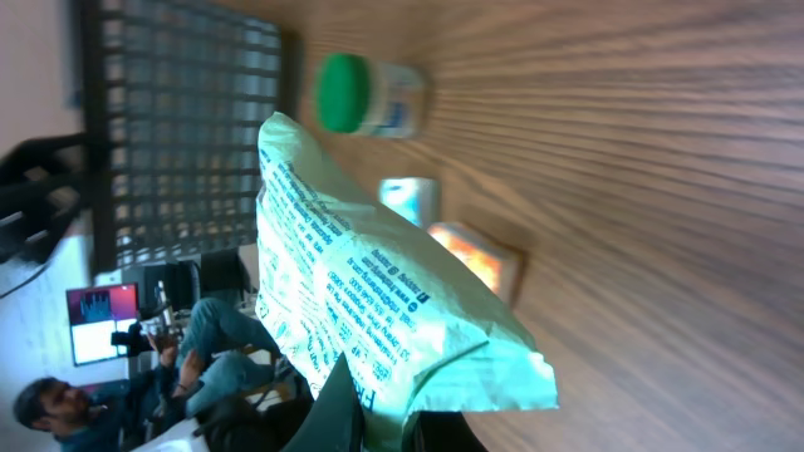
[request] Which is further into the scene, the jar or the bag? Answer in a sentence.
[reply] Of the jar and the bag, the more distant from the viewpoint is the jar.
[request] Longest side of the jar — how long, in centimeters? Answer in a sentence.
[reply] From one end to the other, the jar is roughly 9.5 cm.
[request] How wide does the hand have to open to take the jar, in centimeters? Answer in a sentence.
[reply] A gripper closing on the jar needs an opening of about 5.9 cm.
